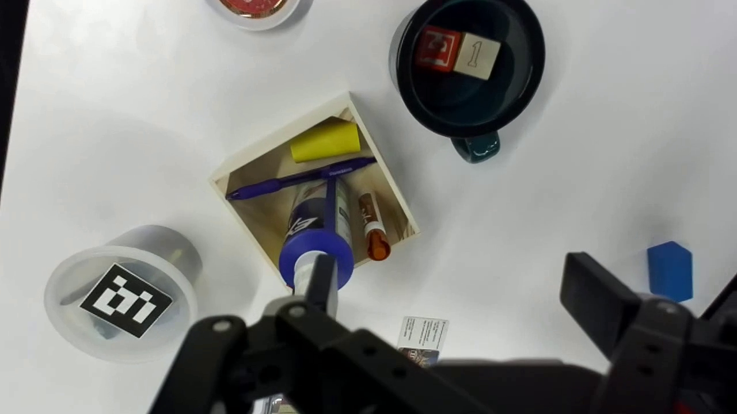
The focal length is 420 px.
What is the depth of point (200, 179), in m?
0.398
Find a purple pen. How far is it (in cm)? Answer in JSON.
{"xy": [344, 167], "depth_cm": 37.5}
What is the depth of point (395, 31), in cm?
35.1
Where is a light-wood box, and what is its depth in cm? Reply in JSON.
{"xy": [265, 211], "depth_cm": 40.1}
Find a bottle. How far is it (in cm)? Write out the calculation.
Pixel: (318, 232)
Endpoints: (285, 239), (350, 233)
Span in the image = sqrt((350 - 285)^2 + (239 - 233)^2) = 65 px
True span ≈ 4.6 cm
Depth = focal length * true span / span in the image = 420 * 4.6 / 65 = 29.7 cm
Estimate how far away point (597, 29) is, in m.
0.374
